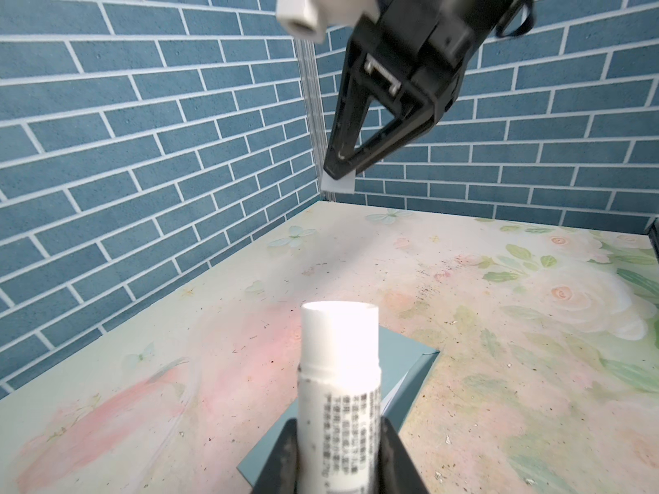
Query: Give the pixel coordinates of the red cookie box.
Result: I can't spot any red cookie box.
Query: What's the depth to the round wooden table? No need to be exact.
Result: This photo doesn't show any round wooden table.
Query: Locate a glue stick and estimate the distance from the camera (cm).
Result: x=338, y=406, 7 cm
